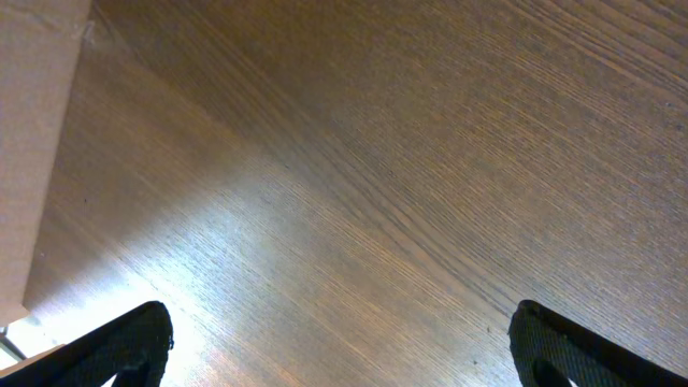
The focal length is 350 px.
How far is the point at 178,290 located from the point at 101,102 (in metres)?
0.198

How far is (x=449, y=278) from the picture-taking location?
25.7 centimetres

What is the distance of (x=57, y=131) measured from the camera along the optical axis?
359 mm

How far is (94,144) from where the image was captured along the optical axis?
0.348m

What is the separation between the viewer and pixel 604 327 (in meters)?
0.230

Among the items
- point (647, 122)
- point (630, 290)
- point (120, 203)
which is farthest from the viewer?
point (120, 203)

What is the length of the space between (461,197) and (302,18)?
0.558 feet

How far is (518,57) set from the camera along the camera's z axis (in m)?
0.212

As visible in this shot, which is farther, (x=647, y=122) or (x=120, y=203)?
(x=120, y=203)

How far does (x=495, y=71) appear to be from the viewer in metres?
0.218

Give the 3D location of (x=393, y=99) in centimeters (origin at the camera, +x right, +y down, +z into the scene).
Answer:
(3.4, -6.6, 24.2)

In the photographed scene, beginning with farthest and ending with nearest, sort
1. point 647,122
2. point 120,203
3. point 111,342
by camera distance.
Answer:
point 120,203 > point 647,122 > point 111,342

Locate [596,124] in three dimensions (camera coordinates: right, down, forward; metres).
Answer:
(0.150, -0.042, 0.206)

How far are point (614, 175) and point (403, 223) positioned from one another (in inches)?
5.27

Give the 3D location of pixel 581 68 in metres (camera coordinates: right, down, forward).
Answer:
(0.138, -0.074, 0.203)

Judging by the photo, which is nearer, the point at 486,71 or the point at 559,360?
the point at 559,360

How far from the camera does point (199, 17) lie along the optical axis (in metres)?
0.277

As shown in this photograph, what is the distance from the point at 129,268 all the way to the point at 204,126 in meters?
0.191

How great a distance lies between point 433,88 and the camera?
231mm

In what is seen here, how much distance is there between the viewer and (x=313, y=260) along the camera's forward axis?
292 mm

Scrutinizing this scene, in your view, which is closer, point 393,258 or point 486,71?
point 486,71

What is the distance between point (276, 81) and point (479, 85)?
147 mm

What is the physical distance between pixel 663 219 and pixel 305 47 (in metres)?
0.255
